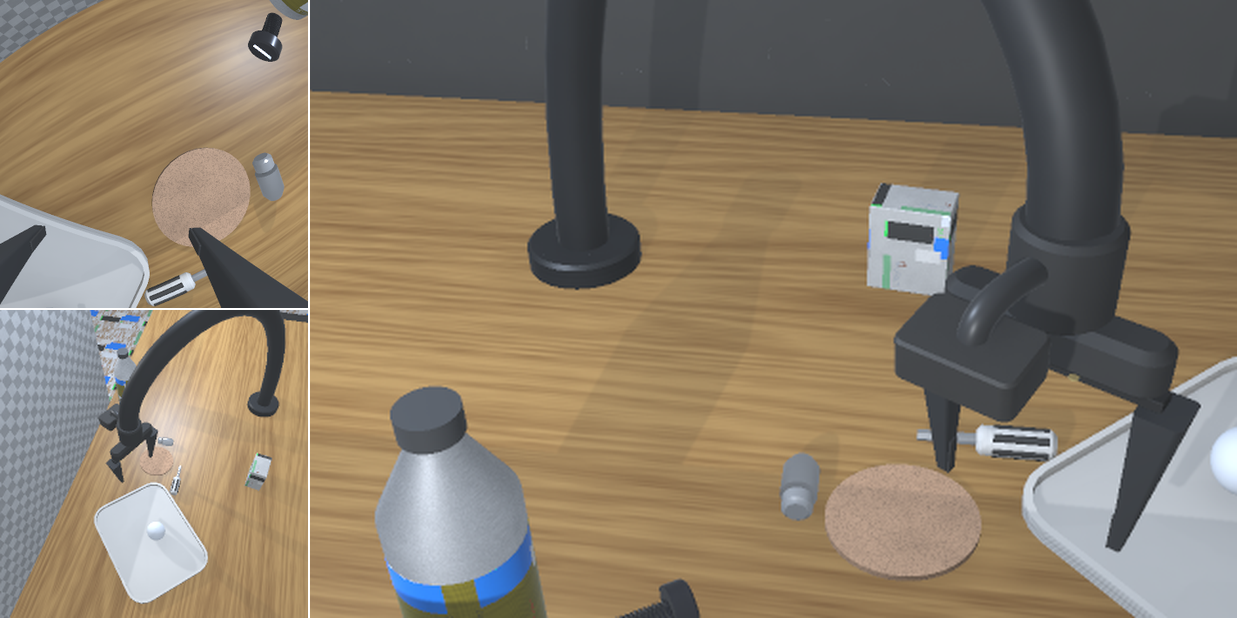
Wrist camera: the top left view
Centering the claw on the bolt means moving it 11.9 centimetres to the right and 14.0 centimetres up.
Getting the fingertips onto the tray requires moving 6.2 centimetres to the left, 5.9 centimetres down and 5.1 centimetres forward.
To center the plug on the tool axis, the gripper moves 12.5 centimetres to the right and 2.7 centimetres up.
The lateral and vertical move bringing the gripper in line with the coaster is 7.0 centimetres to the right and 0.9 centimetres up.
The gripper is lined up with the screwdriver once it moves 4.8 centimetres to the right and 8.1 centimetres down.
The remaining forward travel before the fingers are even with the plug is 3.3 centimetres.
